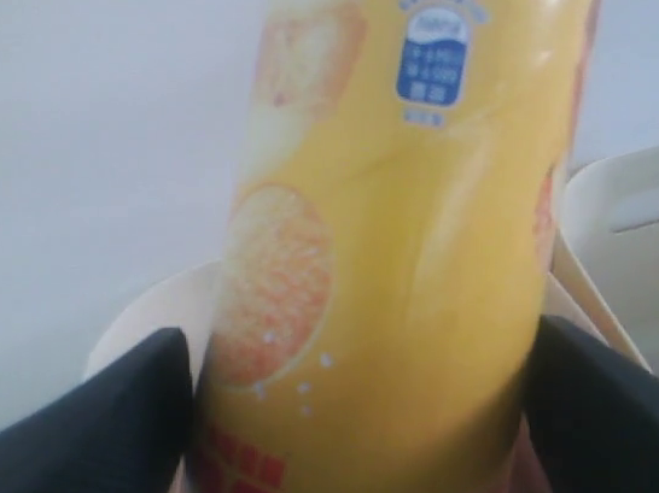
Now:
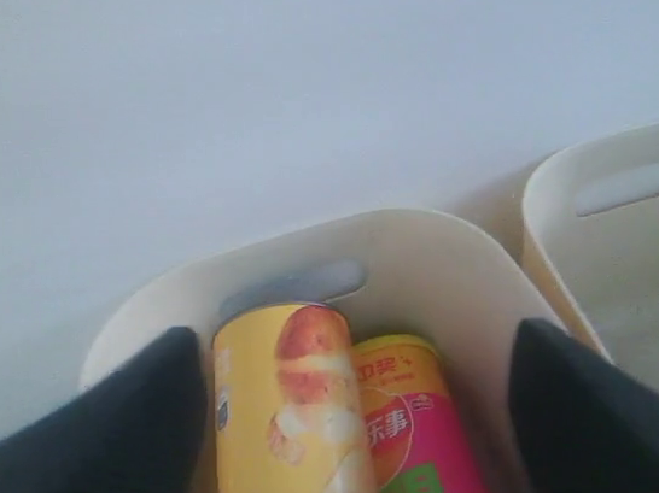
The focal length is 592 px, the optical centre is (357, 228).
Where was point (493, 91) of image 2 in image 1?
hidden
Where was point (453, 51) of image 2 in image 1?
hidden
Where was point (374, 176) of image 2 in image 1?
hidden
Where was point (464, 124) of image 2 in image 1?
hidden
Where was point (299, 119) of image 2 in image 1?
hidden
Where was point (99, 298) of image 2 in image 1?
[111, 302]
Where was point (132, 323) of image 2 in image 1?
[144, 329]
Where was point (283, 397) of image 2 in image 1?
hidden
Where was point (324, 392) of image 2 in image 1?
hidden
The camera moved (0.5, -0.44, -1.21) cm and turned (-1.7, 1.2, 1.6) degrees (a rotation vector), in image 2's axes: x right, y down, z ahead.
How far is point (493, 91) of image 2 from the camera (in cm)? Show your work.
Match in image 1: hidden, so can't triangulate
Depth by eye: about 28.6 cm
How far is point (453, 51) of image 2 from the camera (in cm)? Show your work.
Match in image 1: hidden, so can't triangulate
Depth by eye: about 26.4 cm
